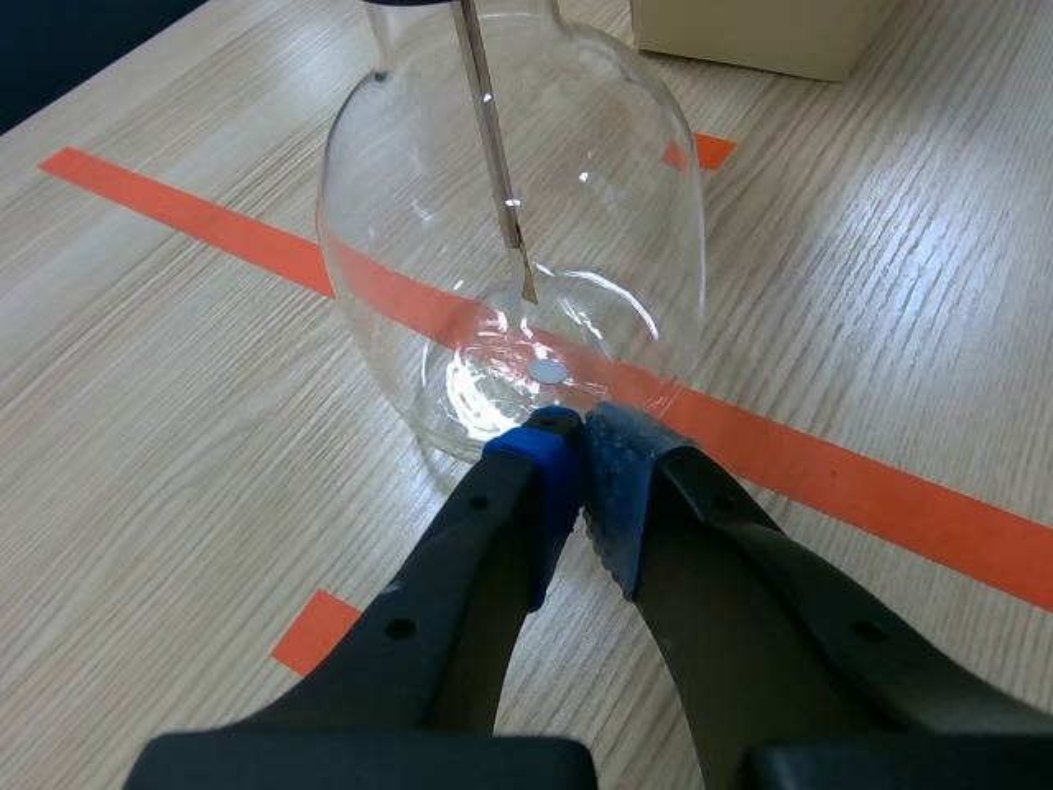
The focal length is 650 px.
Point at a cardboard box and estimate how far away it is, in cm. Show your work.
Location: (816, 40)
Edges: (635, 41), (871, 41)
Size in pixels = 871 - 635 = 236 px
True size ≈ 9.7 cm
Distance from the camera = focal length × true size / size in pixels = 650 × 9.7 / 236 = 26.7 cm
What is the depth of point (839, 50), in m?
0.247
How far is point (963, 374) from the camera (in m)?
0.174
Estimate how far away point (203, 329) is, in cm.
24.1
